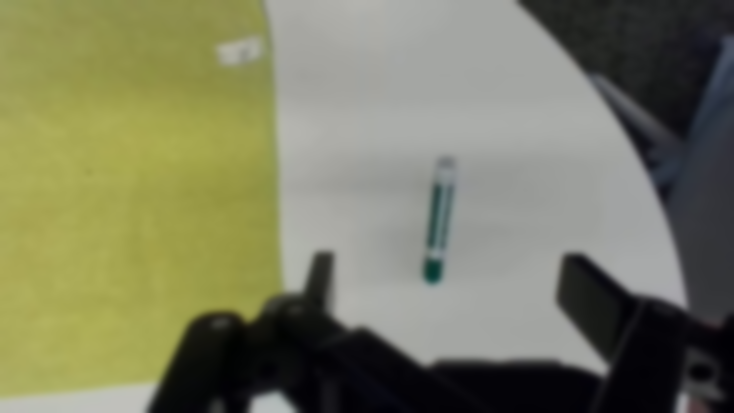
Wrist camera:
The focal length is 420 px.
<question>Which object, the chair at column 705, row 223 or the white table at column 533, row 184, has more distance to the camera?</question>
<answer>The chair</answer>
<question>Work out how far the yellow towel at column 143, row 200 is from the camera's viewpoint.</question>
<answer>380 millimeters</answer>
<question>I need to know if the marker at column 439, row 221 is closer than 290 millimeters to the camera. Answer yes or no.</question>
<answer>No</answer>
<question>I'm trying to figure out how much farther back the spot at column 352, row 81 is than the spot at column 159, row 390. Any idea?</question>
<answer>284 millimeters</answer>
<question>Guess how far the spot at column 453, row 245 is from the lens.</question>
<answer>435 millimeters</answer>
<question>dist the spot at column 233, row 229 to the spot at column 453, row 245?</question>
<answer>220 millimeters</answer>
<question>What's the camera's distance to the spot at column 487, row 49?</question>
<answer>371 millimeters</answer>
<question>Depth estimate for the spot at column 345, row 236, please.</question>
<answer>418 millimeters</answer>
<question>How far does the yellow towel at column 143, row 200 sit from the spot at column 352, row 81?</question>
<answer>217 millimeters</answer>
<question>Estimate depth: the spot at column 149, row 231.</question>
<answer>390 millimeters</answer>
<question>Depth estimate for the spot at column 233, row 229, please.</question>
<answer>399 millimeters</answer>
